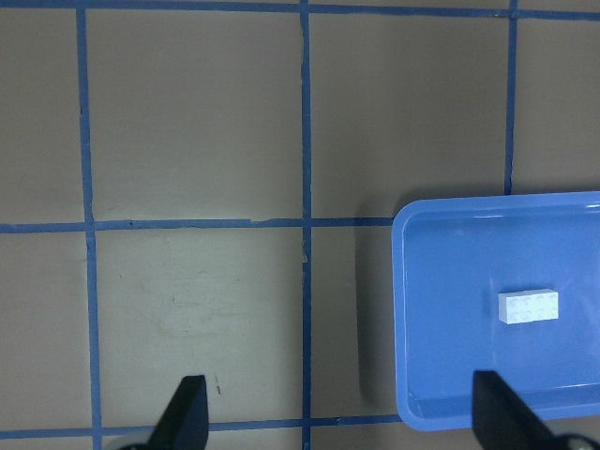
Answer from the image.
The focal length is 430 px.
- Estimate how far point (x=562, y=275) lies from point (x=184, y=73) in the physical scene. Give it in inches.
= 19.9
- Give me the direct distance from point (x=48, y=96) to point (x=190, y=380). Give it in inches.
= 17.7
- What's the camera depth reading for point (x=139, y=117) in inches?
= 18.9
